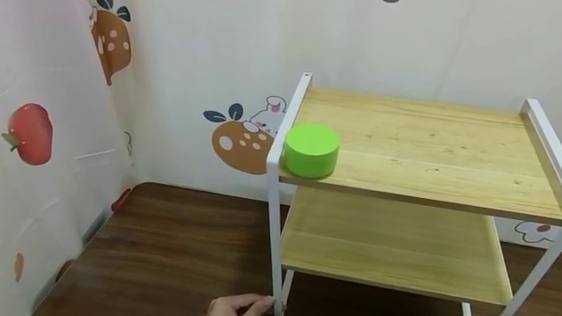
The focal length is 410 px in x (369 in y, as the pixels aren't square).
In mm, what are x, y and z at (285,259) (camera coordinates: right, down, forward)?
(7, 146, 538)

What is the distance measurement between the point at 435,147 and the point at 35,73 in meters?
0.524

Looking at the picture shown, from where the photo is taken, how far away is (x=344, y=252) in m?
0.542

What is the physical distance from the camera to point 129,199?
0.838 m

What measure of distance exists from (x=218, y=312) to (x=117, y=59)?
18.88 inches

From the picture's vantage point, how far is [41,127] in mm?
594

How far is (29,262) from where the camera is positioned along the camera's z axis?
624mm

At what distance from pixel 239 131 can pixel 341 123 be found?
0.840ft

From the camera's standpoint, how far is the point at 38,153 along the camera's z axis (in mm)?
598

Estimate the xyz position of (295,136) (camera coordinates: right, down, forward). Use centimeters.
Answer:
(1.5, -2.5, 41.3)

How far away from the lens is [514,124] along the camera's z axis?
0.490 metres

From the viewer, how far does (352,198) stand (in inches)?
24.74

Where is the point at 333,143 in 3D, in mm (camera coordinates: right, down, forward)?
(52, -16, 401)

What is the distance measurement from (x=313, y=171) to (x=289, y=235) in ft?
0.658

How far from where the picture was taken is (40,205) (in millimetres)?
628

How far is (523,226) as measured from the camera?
0.726 m
